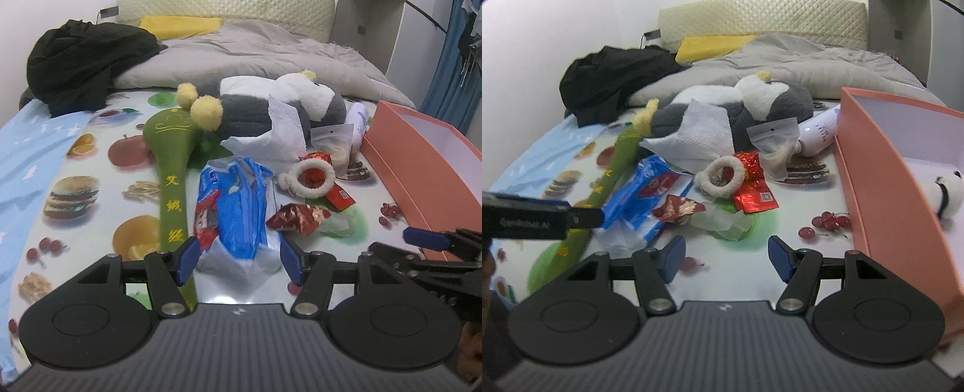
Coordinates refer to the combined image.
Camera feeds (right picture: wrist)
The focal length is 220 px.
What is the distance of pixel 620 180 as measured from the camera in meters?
0.34

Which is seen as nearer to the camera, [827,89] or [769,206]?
[769,206]

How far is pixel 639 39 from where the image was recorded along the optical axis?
67.15 inches

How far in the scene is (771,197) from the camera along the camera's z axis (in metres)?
0.29

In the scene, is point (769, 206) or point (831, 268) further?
point (769, 206)

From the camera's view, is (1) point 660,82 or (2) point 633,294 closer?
(2) point 633,294

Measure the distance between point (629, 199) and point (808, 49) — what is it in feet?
3.56

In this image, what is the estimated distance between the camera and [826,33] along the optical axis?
4.508 ft

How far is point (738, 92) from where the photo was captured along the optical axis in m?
0.37

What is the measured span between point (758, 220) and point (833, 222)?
0.09 metres

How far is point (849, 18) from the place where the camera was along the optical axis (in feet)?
4.05

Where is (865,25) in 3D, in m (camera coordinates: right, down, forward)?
(1.166, -1.353, 1.236)

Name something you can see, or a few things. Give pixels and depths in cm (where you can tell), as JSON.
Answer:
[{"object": "white paper towel", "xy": [704, 135], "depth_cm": 31.4}, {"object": "white fluffy ring", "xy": [723, 177]}, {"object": "clear pouch", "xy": [774, 141]}, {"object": "open salmon box", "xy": [870, 169], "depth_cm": 18.7}, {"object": "grey-and-white plush toy", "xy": [752, 105], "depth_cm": 35.0}, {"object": "white bottle", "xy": [819, 129], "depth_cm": 33.2}]

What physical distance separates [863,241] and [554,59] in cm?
181.4

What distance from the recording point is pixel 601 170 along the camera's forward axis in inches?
15.71

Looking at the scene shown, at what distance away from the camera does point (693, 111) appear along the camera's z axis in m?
0.32

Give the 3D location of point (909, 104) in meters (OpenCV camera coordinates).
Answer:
(0.312, -0.140, 0.266)

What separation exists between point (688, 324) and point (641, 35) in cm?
235.3
